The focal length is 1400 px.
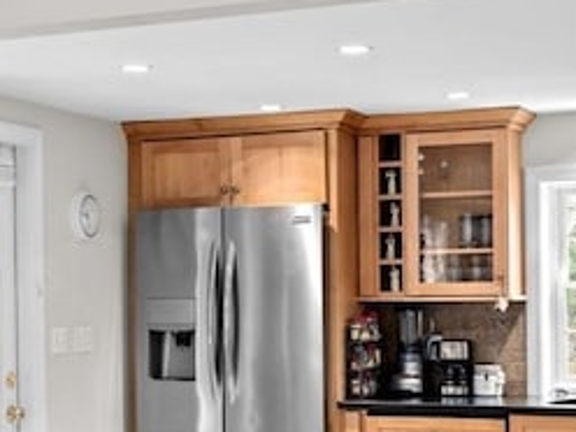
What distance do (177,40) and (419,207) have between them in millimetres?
2211

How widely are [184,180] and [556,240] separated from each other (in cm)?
175

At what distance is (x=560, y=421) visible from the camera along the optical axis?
5.91 metres

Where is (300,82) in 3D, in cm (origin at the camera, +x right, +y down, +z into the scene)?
(5, -52, 551)

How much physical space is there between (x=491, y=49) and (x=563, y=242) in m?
2.01

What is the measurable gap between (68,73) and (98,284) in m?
1.43

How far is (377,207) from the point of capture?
21.5 feet

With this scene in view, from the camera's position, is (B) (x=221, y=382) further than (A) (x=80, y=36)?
Yes

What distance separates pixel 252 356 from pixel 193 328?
30 centimetres

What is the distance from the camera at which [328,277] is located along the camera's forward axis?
6.31m

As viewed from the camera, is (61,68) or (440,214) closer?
(61,68)

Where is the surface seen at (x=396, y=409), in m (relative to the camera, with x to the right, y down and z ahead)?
(0.47, 0.85, 6.17)

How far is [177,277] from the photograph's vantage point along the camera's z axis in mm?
6378

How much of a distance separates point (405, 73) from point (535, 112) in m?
1.40

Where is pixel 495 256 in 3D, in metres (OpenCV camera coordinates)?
(0.93, 0.19, 6.41)

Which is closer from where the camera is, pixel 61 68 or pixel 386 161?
pixel 61 68

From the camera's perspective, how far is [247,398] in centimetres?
625

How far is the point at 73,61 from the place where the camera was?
4909mm

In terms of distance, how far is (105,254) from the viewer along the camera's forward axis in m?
6.38

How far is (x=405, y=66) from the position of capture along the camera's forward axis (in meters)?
5.18

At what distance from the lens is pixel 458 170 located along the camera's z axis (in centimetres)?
654
